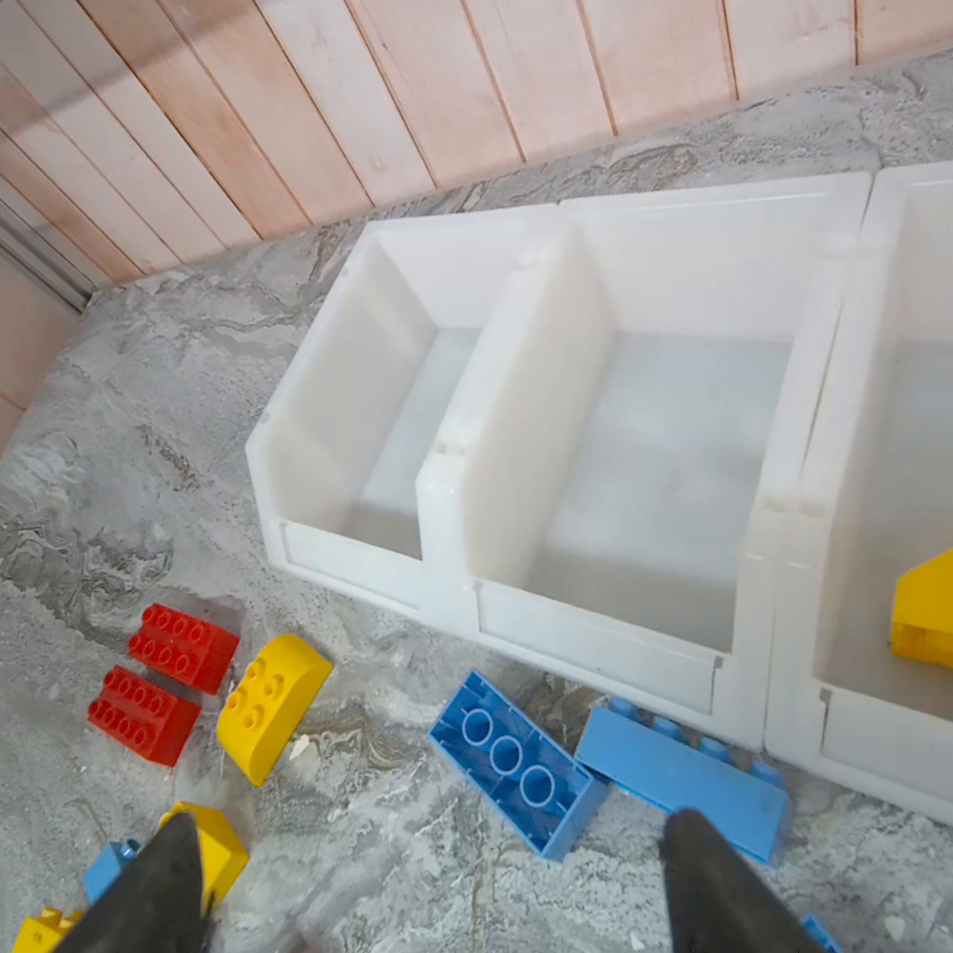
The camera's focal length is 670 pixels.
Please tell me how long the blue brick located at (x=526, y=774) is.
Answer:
about 6.8 centimetres
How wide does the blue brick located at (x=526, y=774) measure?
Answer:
about 3.2 centimetres
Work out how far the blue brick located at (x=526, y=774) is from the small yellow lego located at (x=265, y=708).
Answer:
about 14.0 centimetres
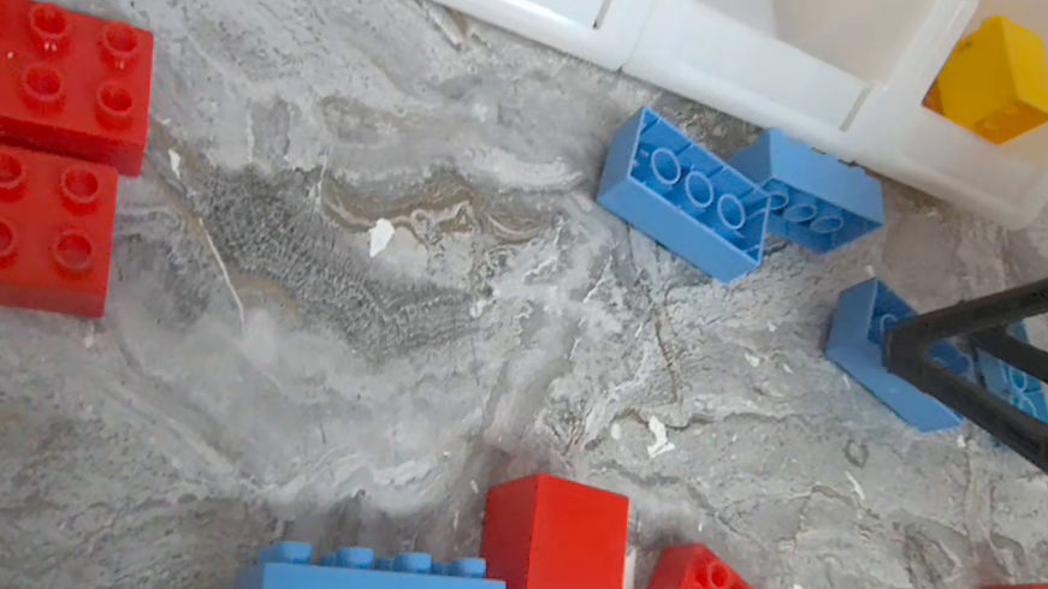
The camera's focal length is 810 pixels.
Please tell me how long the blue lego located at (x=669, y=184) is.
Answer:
about 7.1 centimetres
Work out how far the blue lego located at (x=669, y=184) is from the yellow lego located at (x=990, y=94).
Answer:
about 17.0 centimetres
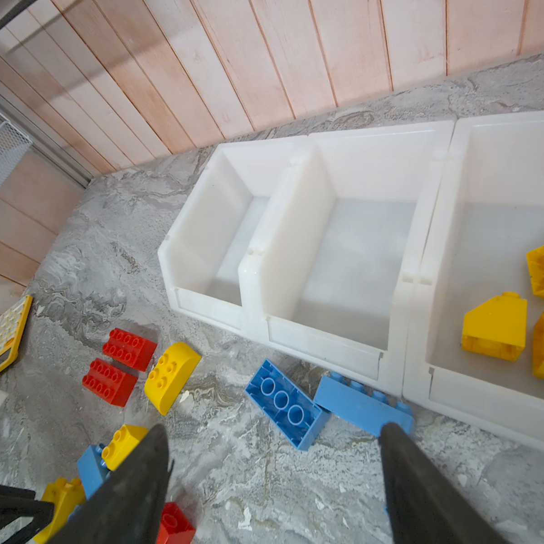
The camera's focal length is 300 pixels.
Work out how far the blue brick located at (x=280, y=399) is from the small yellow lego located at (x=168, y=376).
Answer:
about 12.6 centimetres
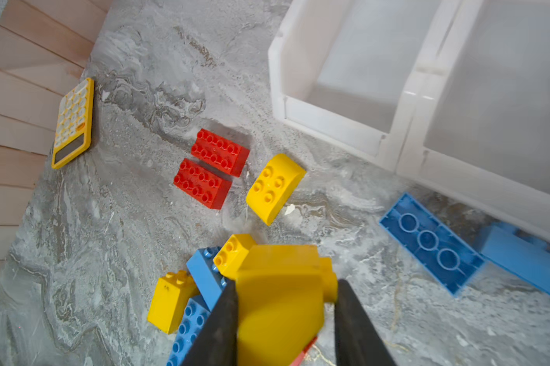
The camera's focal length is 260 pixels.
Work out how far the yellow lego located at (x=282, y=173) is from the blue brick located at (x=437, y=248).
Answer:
about 13.7 centimetres
